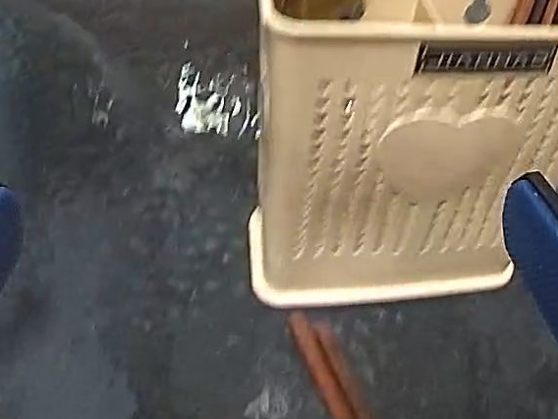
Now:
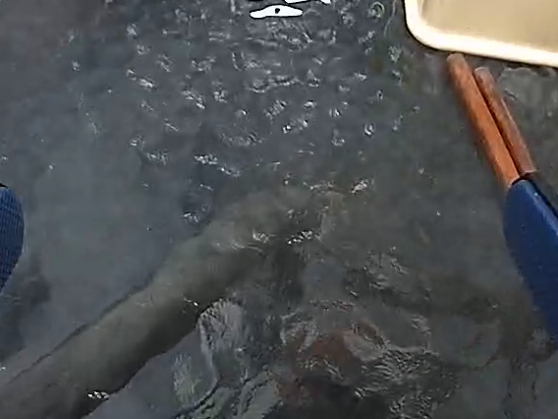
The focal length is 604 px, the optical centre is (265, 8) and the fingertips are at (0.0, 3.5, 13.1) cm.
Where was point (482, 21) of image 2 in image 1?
[318, 279]
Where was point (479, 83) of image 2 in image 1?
[318, 337]
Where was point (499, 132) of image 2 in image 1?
[335, 384]
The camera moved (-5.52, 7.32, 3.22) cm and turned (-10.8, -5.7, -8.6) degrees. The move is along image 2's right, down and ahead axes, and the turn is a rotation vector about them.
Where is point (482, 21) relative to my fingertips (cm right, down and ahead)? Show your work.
Match in image 1: (318, 279)
Lens distortion: too large to triangulate
Depth by eye ≈ 24.1 cm
Right of the camera ≈ 9.1 cm
Down from the camera ≈ 0.5 cm
From the fingertips = (right, down, depth) - fingertips = (9.1, 0.5, 24.1) - (0.0, 3.5, 13.1) = (9.1, -3.0, 11.0) cm
Would the fingertips close on that exact spot? no
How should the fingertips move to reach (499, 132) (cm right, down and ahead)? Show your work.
Match in image 1: (335, 384)
Lens distortion: too large to triangulate
Depth by eye ≈ 21.2 cm
Right of the camera ≈ 8.8 cm
Down from the camera ≈ 4.7 cm
From the fingertips = (right, down, depth) - fingertips = (8.8, 4.7, 21.2) - (0.0, 3.5, 13.1) = (8.8, 1.2, 8.1) cm
Would the fingertips close on that exact spot? no
